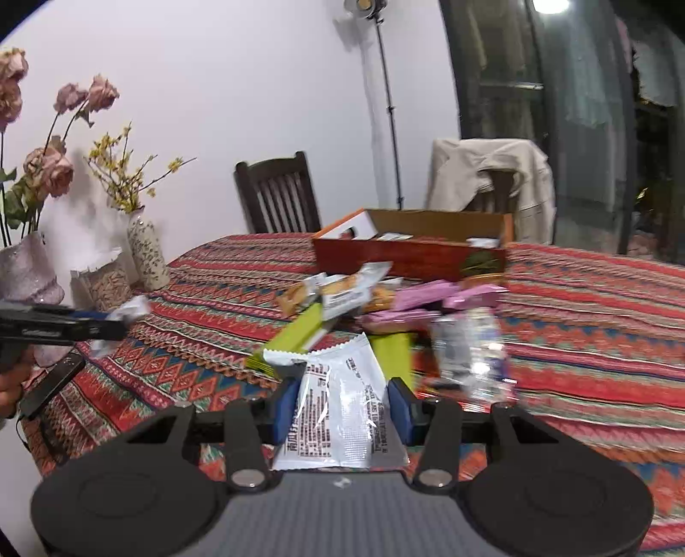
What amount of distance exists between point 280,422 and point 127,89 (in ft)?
3.073

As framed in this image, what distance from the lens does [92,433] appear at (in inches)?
10.33

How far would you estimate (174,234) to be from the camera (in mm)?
803

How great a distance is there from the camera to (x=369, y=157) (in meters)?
1.736

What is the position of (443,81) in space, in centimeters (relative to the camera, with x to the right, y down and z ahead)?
(58.8, -134.8, 145.8)

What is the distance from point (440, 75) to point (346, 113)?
649mm

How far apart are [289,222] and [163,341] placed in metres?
0.872

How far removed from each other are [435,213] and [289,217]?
71.8cm

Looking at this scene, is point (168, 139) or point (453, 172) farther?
point (453, 172)

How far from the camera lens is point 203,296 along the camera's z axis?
22.17 inches

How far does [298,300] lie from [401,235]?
0.338 metres

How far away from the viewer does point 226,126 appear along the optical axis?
876 millimetres

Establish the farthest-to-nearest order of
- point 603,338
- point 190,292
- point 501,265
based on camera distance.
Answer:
point 190,292
point 501,265
point 603,338

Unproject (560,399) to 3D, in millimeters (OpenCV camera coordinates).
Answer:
(204, 85, 241)

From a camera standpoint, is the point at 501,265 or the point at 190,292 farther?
the point at 190,292

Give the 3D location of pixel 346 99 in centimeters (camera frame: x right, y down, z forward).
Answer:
(1.8, -114.2, 146.0)

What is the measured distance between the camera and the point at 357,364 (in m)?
0.141

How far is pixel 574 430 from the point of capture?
8.20 inches

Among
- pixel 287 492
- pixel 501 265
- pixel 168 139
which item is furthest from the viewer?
pixel 168 139

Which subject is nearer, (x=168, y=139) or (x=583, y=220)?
(x=168, y=139)

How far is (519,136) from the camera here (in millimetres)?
1530

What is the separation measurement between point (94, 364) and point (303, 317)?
35.9cm

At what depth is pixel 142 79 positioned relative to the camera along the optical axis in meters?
0.565
